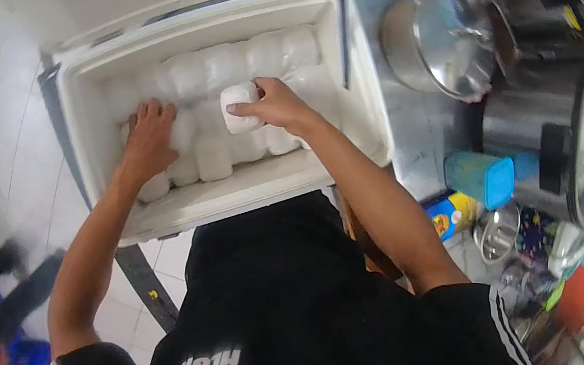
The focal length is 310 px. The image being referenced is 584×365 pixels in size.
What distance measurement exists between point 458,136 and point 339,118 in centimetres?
32.5

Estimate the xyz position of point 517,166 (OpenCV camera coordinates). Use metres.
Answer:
(0.505, -0.027, 0.561)

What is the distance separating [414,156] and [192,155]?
1.525 ft

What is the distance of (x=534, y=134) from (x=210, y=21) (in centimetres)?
70.7

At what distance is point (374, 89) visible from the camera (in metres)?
0.475

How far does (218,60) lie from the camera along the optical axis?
1.732 feet

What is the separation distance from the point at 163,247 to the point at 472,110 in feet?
4.589

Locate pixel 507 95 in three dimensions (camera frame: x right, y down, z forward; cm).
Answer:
(49.8, -18.8, 57.0)

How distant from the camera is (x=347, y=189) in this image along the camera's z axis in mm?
418

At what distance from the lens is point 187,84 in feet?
1.731

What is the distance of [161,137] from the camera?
1.548ft

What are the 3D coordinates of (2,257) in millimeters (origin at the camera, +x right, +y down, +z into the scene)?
(-1563, 451, 1121)

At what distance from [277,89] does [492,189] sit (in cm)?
46.5

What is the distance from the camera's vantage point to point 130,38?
386 millimetres

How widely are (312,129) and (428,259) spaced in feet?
0.748

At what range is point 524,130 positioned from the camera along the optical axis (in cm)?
55.8

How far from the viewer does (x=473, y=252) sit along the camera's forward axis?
77.5 cm

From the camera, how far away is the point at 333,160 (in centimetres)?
42.4
